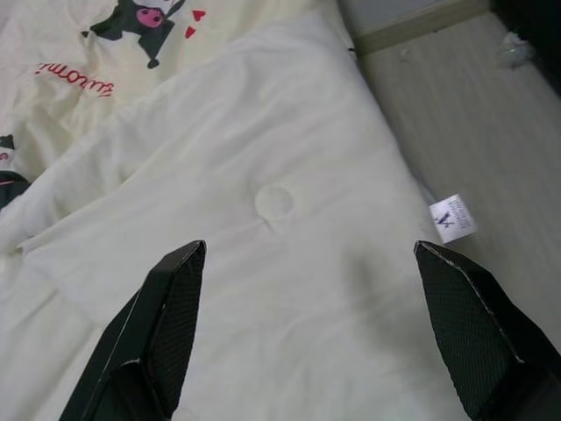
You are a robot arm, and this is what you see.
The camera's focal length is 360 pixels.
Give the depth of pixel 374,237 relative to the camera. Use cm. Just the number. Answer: 30.8
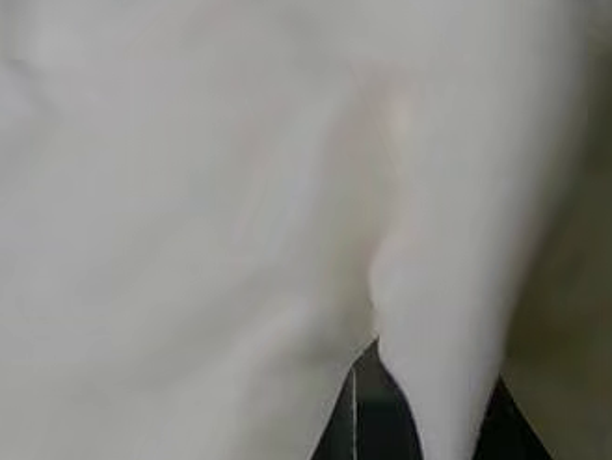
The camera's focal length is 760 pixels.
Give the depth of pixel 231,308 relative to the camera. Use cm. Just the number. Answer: 11.4
